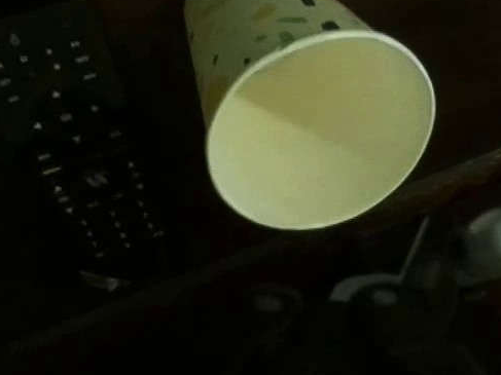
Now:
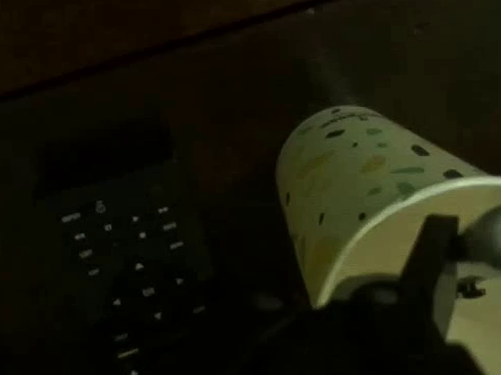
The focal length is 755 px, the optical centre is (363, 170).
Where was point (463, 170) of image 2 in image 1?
[342, 21]
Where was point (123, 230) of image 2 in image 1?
[39, 61]
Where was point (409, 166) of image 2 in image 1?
[294, 16]
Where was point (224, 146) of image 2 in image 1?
out of view
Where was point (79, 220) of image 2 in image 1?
out of view
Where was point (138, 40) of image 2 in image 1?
out of view
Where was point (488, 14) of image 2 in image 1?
out of view
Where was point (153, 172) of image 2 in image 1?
[63, 8]
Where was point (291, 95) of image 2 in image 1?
out of view
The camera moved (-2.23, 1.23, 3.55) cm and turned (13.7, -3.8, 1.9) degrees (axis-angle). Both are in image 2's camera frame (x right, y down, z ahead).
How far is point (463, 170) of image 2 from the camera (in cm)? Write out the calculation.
Match in image 1: (342, 21)
Lens distortion: small
Corrected for the turn = (342, 21) rotated by (-13.7, 3.8, -1.9) degrees = (390, 203)
Parallax in x = 390 - 463 = -73 px
Pixels from centre = 390 - 363 = 27 px
Depth = (focal length * move right - pixels from centre * move ahead) / parallax = (755 * (-2.23) - 27 * 3.55) / (-73) = (-1683.65 - 95.85) / (-73) = -1779.5 / (-73) = 24.4 cm
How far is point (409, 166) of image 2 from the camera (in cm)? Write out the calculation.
Match in image 1: (294, 16)
Lens distortion: small
Corrected for the turn = (294, 16) rotated by (-13.7, 3.8, -1.9) degrees = (343, 200)
Parallax in x = 343 - 409 = -66 px
Pixels from centre = 343 - 363 = -20 px
Depth = (focal length * move right - pixels from centre * move ahead) / parallax = (755 * (-2.23) - (-20) * 3.55) / (-66) = (-1683.65 - (-71)) / (-66) = -1612.65 / (-66) = 24.4 cm
